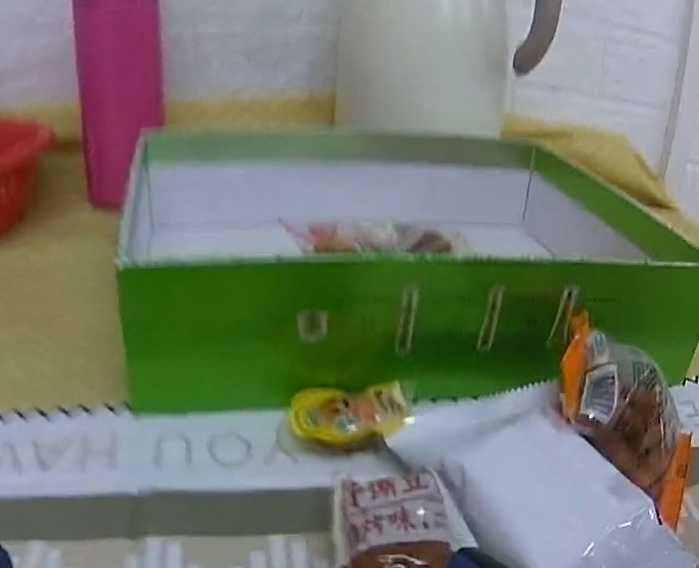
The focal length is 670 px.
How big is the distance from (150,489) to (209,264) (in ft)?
0.270

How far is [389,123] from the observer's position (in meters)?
0.464

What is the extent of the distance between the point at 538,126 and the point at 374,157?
0.230 m

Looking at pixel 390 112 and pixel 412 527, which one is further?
pixel 390 112

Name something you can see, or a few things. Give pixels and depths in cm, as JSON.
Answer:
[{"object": "green box", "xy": [412, 333], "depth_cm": 26.1}]

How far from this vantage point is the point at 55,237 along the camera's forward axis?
15.93 inches

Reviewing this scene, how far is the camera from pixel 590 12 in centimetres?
56.9

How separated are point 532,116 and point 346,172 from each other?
25.8cm

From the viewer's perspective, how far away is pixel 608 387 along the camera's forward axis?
23.3 centimetres

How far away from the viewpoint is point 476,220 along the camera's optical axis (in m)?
0.476

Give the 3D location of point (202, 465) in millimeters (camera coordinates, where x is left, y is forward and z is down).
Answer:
(53, 231, 66)

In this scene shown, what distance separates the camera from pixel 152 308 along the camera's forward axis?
0.763ft

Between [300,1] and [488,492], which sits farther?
[300,1]

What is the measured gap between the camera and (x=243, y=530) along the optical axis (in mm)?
206

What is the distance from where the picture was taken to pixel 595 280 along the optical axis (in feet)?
0.886

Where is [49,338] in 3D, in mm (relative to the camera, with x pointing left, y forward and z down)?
(144, 297, 24)

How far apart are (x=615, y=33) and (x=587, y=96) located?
2.86 inches
